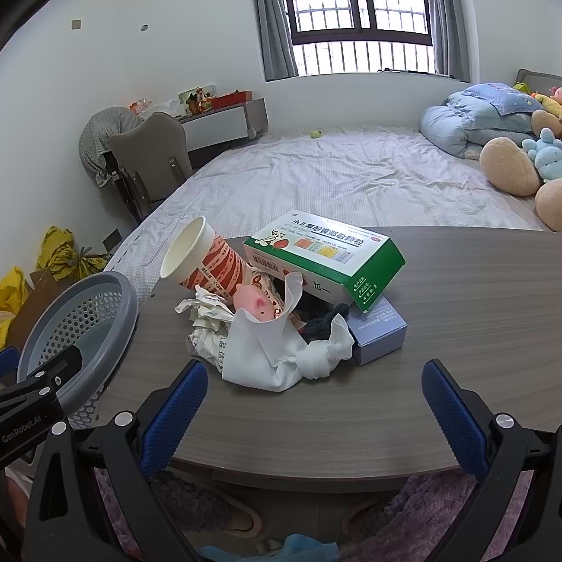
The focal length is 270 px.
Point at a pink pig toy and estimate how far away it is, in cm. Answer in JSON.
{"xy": [253, 305], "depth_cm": 22.3}
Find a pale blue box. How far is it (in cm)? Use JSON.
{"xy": [378, 333], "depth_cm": 20.2}
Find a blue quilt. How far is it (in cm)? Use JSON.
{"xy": [474, 117], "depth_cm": 81.7}
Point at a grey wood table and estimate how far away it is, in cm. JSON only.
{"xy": [486, 311], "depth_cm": 23.8}
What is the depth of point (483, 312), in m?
0.24
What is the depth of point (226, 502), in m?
0.51
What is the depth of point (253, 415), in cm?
19.6
